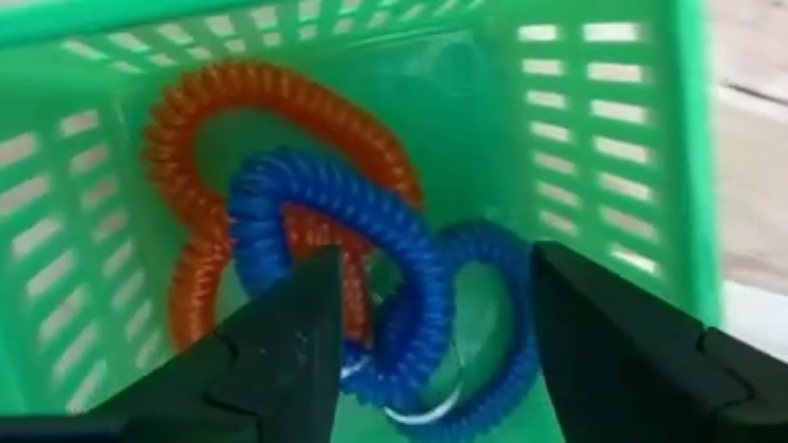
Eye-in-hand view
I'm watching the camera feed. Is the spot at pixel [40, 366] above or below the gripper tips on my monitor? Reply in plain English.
The spot at pixel [40, 366] appears below the gripper tips in the image.
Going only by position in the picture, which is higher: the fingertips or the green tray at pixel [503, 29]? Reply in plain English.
In the picture, the green tray at pixel [503, 29] appears higher than the fingertips.
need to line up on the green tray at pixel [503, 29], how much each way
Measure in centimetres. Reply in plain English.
Move 1.4 centimetres right and 3.3 centimetres up to align with the green tray at pixel [503, 29].
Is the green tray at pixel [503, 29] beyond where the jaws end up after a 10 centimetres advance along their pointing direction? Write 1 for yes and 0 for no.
0
